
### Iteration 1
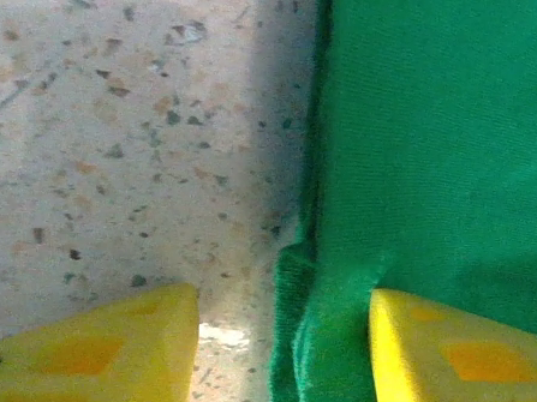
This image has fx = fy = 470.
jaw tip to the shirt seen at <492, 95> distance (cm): 6.6

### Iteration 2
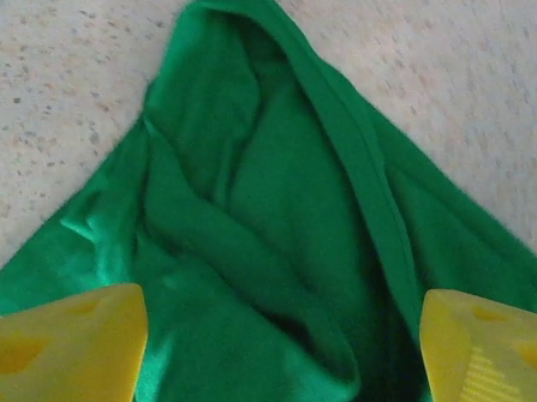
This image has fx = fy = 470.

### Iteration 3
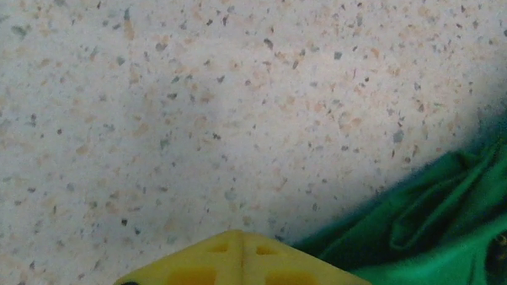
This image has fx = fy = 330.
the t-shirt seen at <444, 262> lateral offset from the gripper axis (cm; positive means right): +6.6
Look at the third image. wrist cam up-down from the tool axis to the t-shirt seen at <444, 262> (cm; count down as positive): +1.4
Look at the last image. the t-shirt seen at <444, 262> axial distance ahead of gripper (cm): 0.9

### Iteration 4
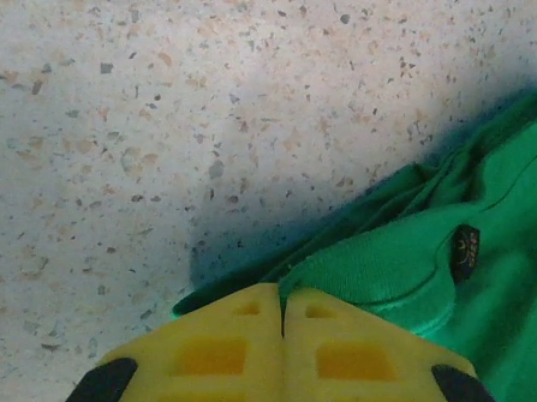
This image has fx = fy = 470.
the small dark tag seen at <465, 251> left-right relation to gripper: right
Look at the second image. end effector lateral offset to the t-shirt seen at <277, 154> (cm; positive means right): -0.3
